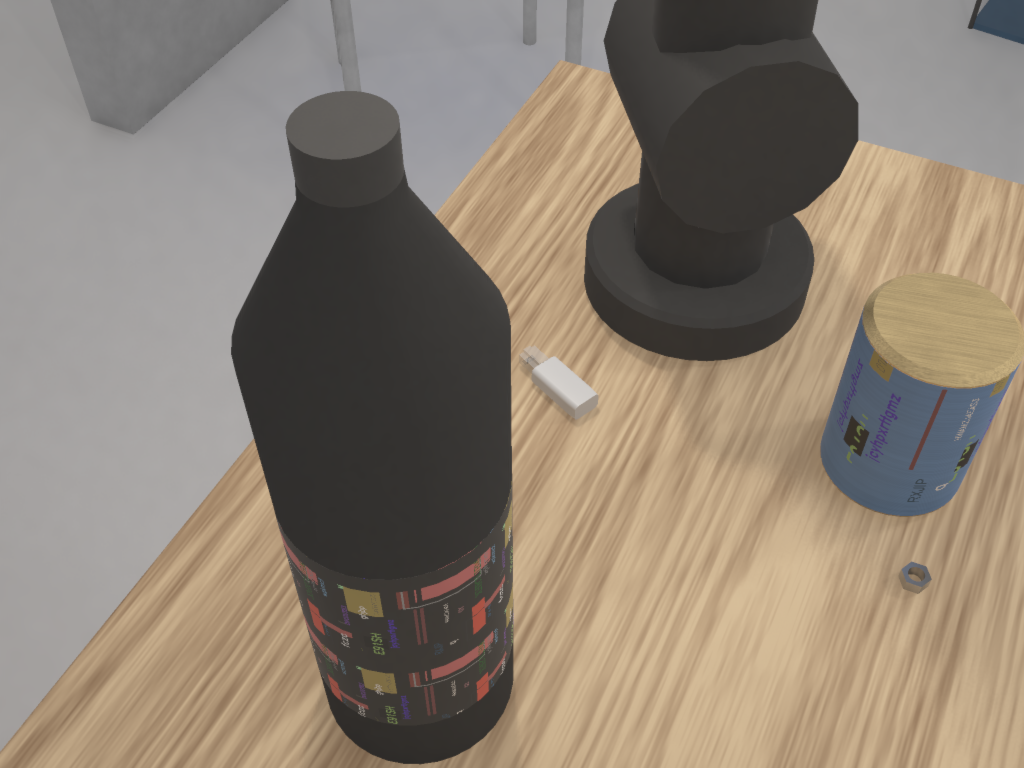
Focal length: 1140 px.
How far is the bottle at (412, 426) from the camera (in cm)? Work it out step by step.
Actual size ~ 8.3 cm
Endpoints: (251, 428), (511, 426)
Apparent size = sqrt((511 - 251)**2 + (428 - 426)**2) = 260 px
Distance from the camera = focal length * actual size / apparent size = 1140 * 8.3 / 260 = 36.4 cm
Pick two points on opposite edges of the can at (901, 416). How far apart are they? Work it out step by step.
Actual size ~ 12.5 cm
Endpoints: (859, 504), (968, 280)
Apparent size = sqrt((968 - 859)**2 + (504 - 280)**2) = 249 px
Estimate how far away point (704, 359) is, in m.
0.659
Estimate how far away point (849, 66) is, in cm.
229.7
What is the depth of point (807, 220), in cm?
74.6
